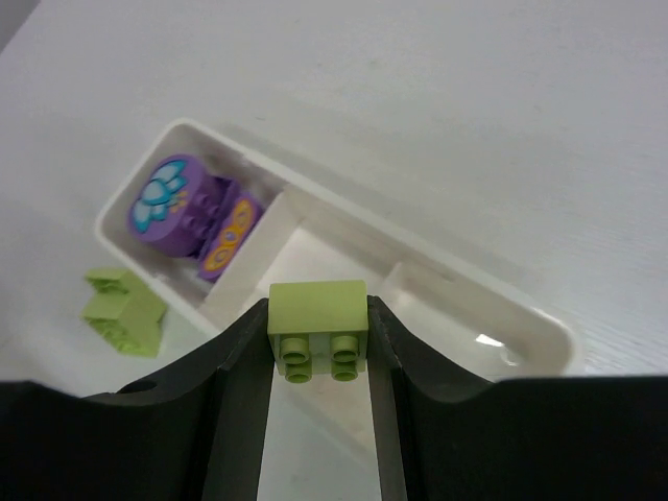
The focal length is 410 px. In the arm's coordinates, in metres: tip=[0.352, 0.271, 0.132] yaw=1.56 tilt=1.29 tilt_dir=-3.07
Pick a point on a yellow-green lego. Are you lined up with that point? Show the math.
Yellow-green lego: at (318, 318)
Spot straight below the gripper: (321, 306)
Error right in the image ≈ 0.006 m
Error up in the image ≈ -0.009 m
Image right, in the arm's axes = (cos(yaw), sin(yaw)) = (cos(1.56), sin(1.56)) = (0.011, 1.000)
Image up, in the arm's axes = (-sin(yaw), cos(yaw)) = (-1.000, 0.011)
Move = error right * image right + error up * image up = 0.006 * (0.011, 1.000) + (-0.009) * (-1.000, 0.011) = (0.009, 0.006) m
New position = tip + move = (0.352, 0.271) + (0.009, 0.006) = (0.361, 0.277) m
Distance to move = sqrt(0.009^2 + 0.006^2) = 0.011 m
Lined up (within 0.02 m)? 0.011 < 0.02, so yes
